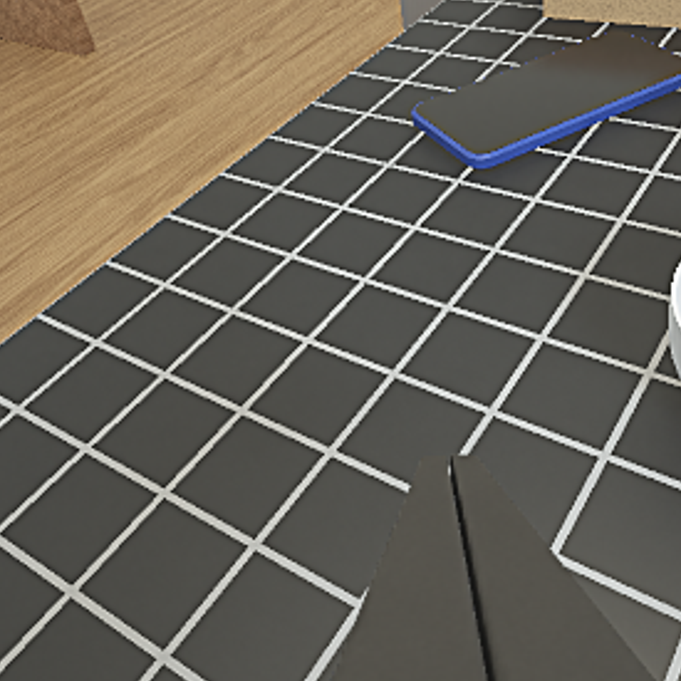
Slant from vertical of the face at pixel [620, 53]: 90°
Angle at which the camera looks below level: 43°
